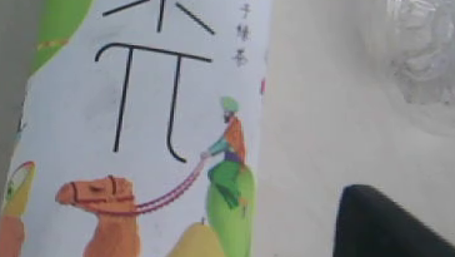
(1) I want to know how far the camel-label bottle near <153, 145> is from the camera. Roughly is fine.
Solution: 5 inches
